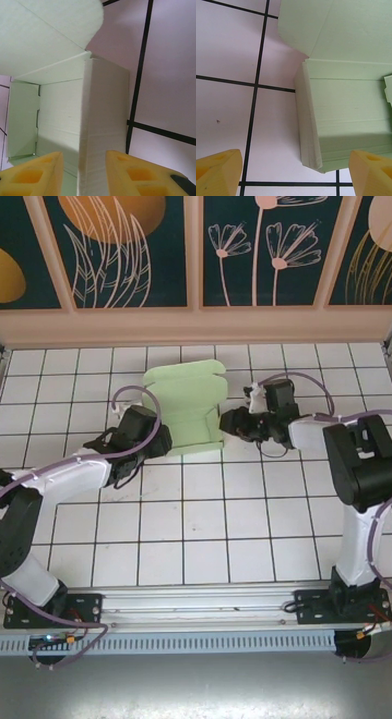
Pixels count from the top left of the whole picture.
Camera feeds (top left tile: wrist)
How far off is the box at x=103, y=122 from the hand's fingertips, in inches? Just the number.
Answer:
1.1
